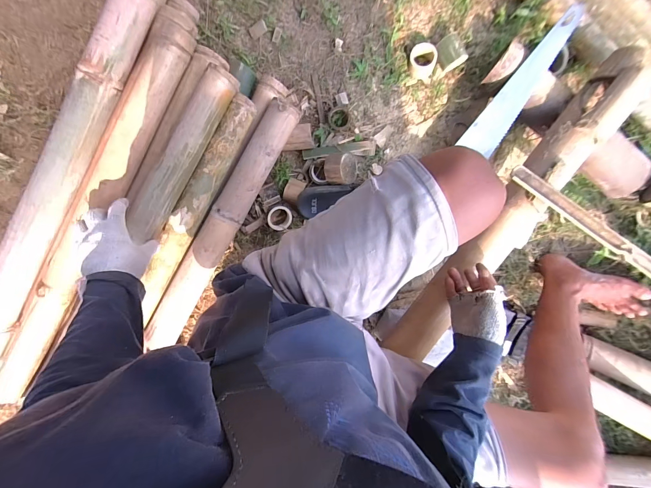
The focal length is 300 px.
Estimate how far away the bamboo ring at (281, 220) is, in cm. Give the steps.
Edges: (266, 218), (292, 218)
True size ≈ 6.6 cm
Apparent size = 292 - 266 = 26 px
Distance from the camera = focal length · true size / apparent size = 300 · 6.6 / 26 = 76.2 cm
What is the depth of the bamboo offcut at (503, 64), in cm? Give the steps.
Edges: (517, 39), (483, 84)
True size ≈ 12.2 cm
Apparent size = √((517 - 483)² + (84 - 39)²) = 56 px
Distance from the camera = focal length · true size / apparent size = 300 · 12.2 / 56 = 65.4 cm
